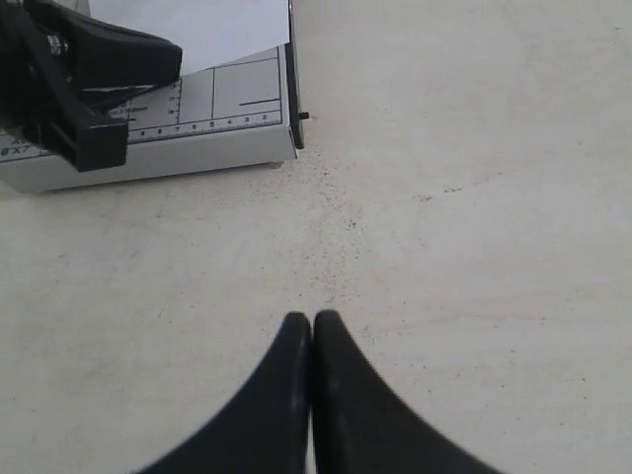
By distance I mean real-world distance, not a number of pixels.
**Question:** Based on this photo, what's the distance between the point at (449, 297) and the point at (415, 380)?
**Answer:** 45 millimetres

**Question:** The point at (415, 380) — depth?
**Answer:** 233 millimetres

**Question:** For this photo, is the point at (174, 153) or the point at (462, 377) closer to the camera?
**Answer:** the point at (462, 377)

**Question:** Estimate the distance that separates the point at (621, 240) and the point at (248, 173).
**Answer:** 209 millimetres

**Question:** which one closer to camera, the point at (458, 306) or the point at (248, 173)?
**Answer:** the point at (458, 306)

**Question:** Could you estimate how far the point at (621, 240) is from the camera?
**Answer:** 252 millimetres

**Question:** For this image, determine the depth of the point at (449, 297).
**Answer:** 249 millimetres

